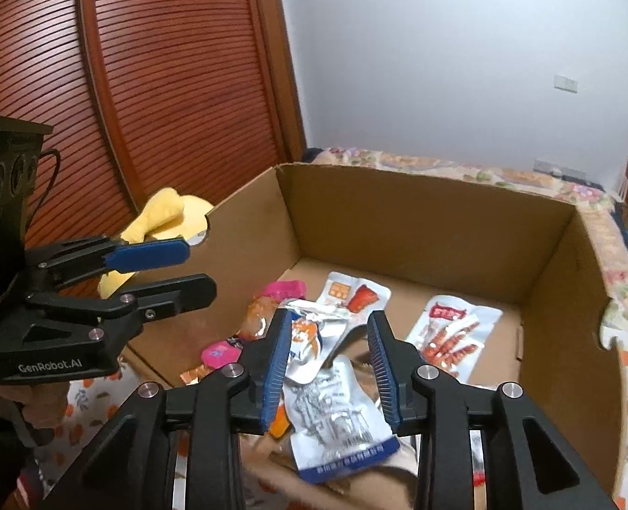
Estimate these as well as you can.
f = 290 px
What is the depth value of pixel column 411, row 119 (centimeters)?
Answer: 170.7 cm
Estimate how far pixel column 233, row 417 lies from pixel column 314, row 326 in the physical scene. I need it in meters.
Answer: 0.171 m
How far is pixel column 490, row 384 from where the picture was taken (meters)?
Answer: 0.186 m
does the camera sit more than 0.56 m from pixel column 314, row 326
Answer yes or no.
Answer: no
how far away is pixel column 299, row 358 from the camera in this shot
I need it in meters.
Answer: 0.208 m
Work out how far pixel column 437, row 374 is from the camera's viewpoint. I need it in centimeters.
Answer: 7.2 cm
